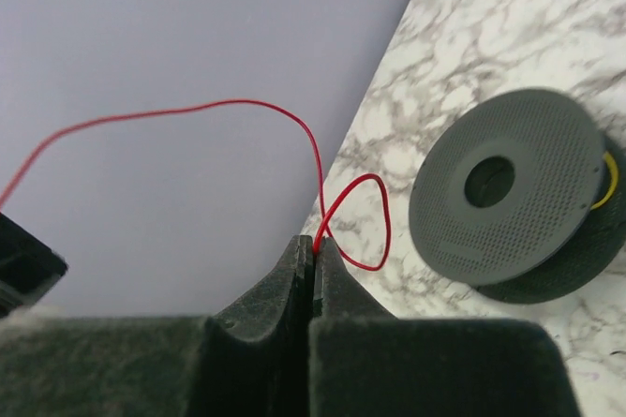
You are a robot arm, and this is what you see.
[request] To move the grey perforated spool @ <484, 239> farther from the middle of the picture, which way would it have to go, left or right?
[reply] right
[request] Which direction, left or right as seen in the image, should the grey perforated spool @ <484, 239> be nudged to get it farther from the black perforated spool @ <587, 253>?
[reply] left
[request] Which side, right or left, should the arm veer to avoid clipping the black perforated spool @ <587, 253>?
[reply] left
